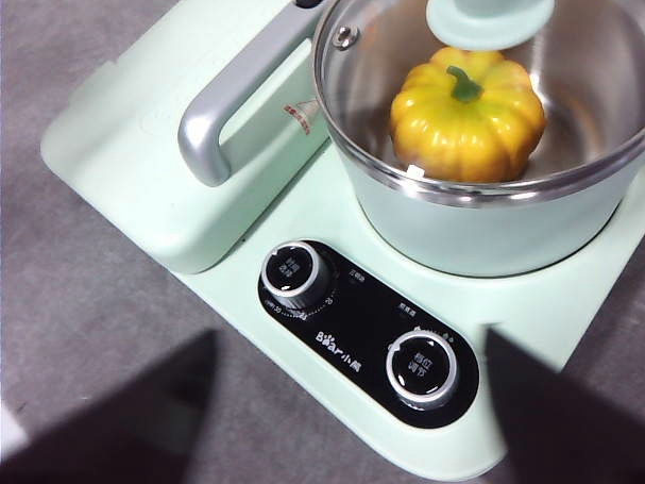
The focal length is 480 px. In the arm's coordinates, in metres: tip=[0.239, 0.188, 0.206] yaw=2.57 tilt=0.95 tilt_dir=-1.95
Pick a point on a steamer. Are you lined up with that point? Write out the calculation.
Steamer: pixel (479, 233)
Spot straight below the gripper: (417, 426)
Error right in the picture ≈ 0.039 m
Error up in the picture ≈ 0.068 m
Picture right, in the arm's axes = (cos(yaw), sin(yaw)) = (cos(2.57), sin(2.57)) = (-0.841, 0.541)
Picture up, in the arm's axes = (-sin(yaw), cos(yaw)) = (-0.541, -0.841)
Move = error right × picture right + error up × picture up = 0.039 × (-0.841, 0.541) + 0.068 × (-0.541, -0.841) = (-0.070, -0.036) m
New position = tip + move = (0.239, 0.188) + (-0.070, -0.036) = (0.169, 0.152) m
Length of the move = √((-0.070)² + (-0.036)²) = 0.079 m
Lined up (within 0.02 m)? 0.079 ≥ 0.02, so no
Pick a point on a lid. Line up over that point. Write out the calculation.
Lid: pixel (357, 64)
Spot straight below the gripper: (417, 426)
Error right in the picture ≈ -0.009 m
Error up in the picture ≈ 0.163 m
Picture right, in the arm's axes = (cos(yaw), sin(yaw)) = (cos(2.57), sin(2.57)) = (-0.841, 0.541)
Picture up, in the arm's axes = (-sin(yaw), cos(yaw)) = (-0.541, -0.841)
Move = error right × picture right + error up × picture up = -0.009 × (-0.841, 0.541) + 0.163 × (-0.541, -0.841) = (-0.081, -0.142) m
New position = tip + move = (0.239, 0.188) + (-0.081, -0.142) = (0.158, 0.046) m
Length of the move = √((-0.081)² + (-0.142)²) = 0.163 m
Lined up already (within 0.02 m)? 0.163 ≥ 0.02, so no
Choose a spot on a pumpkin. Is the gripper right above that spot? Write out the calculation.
Pumpkin: pixel (469, 122)
Spot straight below the gripper: (417, 426)
Error right in the picture ≈ 0.043 m
Error up in the picture ≈ 0.131 m
Picture right, in the arm's axes = (cos(yaw), sin(yaw)) = (cos(2.57), sin(2.57)) = (-0.841, 0.541)
Picture up, in the arm's axes = (-sin(yaw), cos(yaw)) = (-0.541, -0.841)
Move = error right × picture right + error up × picture up = 0.043 × (-0.841, 0.541) + 0.131 × (-0.541, -0.841) = (-0.107, -0.087) m
New position = tip + move = (0.239, 0.188) + (-0.107, -0.087) = (0.132, 0.101) m
Length of the move = √((-0.107)² + (-0.087)²) = 0.138 m
Lined up (within 0.02 m)? 0.138 ≥ 0.02, so no
